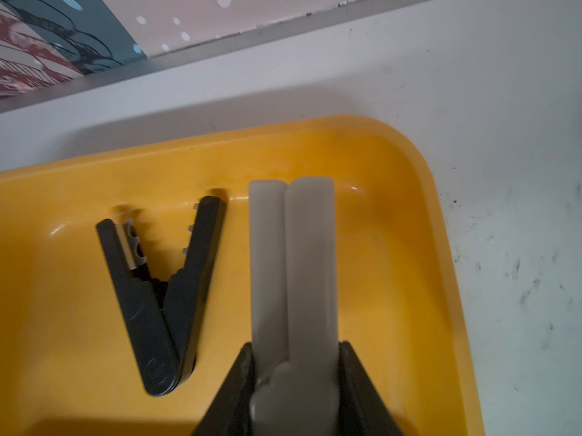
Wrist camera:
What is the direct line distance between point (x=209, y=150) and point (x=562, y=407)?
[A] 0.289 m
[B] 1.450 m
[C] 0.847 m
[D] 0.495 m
A
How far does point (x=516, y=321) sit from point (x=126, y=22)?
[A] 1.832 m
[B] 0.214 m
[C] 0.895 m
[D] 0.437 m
D
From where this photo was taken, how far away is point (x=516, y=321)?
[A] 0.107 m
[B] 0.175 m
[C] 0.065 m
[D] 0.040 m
B
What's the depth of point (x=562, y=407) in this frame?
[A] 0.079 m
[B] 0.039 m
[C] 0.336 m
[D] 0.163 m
D
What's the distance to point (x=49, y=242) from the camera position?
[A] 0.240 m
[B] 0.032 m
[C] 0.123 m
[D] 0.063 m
A
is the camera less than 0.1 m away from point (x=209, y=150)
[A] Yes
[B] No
B
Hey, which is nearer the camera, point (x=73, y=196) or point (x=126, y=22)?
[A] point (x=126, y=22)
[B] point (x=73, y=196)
B
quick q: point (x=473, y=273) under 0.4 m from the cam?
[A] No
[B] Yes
B
